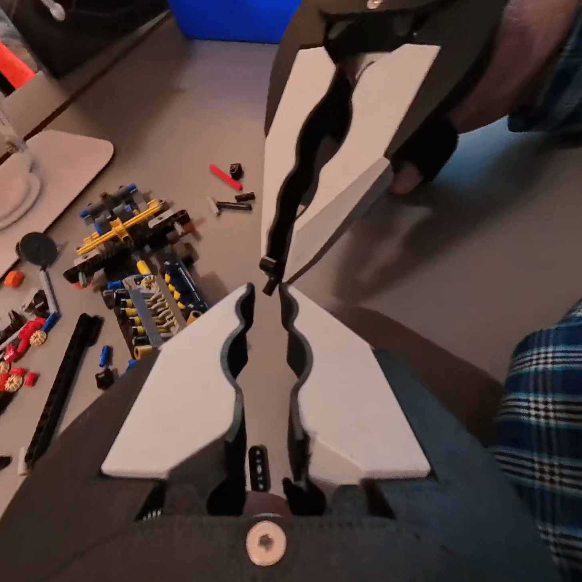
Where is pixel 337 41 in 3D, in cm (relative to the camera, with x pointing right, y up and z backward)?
(1.9, 10.7, -15.3)

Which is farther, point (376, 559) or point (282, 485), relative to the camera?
point (282, 485)

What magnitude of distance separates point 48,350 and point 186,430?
229mm

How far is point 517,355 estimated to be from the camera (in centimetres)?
13.9

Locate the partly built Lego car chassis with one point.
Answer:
[142, 281]

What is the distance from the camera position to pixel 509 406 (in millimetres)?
124

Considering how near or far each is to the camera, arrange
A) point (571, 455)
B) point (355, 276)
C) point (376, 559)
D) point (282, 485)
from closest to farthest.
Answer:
point (376, 559) < point (571, 455) < point (282, 485) < point (355, 276)

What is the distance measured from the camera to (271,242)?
0.494 ft

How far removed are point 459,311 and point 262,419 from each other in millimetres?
125

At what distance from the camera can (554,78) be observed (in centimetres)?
18.2

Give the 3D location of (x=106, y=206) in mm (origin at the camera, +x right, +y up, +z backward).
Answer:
(-164, 73, -280)

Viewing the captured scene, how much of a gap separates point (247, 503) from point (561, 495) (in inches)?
4.94

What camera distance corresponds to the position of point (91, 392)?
0.203 m

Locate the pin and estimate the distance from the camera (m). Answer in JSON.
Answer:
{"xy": [270, 288], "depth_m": 0.154}

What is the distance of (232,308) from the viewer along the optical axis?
0.368ft

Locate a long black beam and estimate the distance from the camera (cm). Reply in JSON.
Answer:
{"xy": [63, 385], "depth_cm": 20.3}

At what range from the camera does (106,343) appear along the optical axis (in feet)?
0.729

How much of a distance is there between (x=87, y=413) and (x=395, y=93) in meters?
0.148

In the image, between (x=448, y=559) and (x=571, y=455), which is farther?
(x=571, y=455)

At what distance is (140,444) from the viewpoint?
0.063 meters
